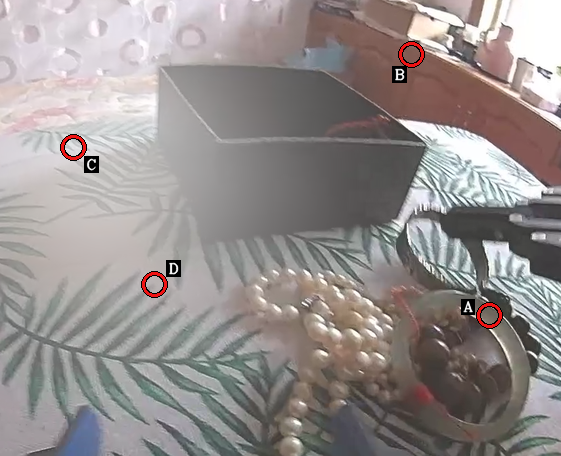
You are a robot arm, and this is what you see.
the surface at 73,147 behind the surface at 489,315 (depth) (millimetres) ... 88
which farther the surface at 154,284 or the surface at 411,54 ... surface at 411,54
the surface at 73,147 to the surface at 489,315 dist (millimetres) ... 277
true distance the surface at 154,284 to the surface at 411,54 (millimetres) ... 1738
